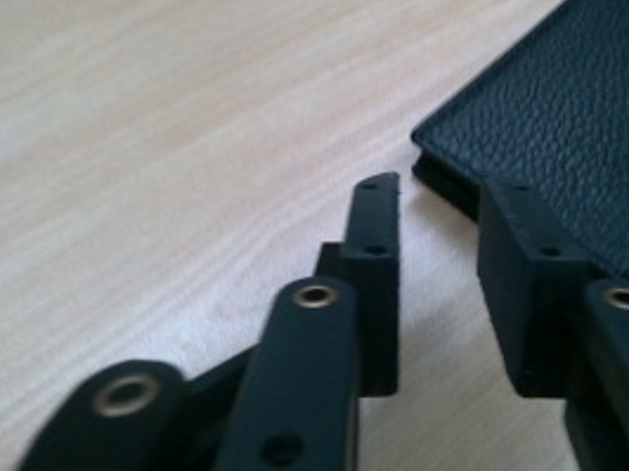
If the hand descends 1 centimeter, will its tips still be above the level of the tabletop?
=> yep
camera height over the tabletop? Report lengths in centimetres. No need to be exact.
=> The camera is at 12 centimeters.
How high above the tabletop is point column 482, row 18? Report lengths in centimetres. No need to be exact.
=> It's 0 centimeters up.
